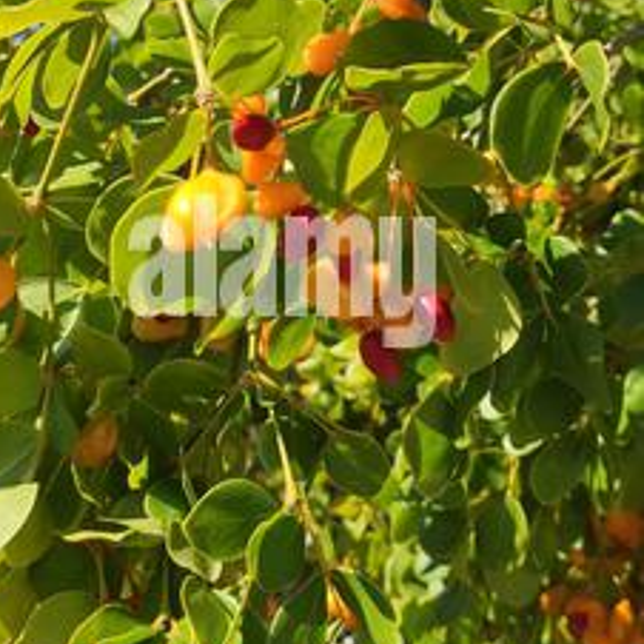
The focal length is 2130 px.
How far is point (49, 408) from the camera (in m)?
0.344
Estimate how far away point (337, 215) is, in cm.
31.6
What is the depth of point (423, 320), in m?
0.333
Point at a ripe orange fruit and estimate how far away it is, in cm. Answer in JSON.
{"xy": [203, 209], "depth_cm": 29.0}
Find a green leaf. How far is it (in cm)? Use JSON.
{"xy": [66, 7], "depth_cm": 28.5}
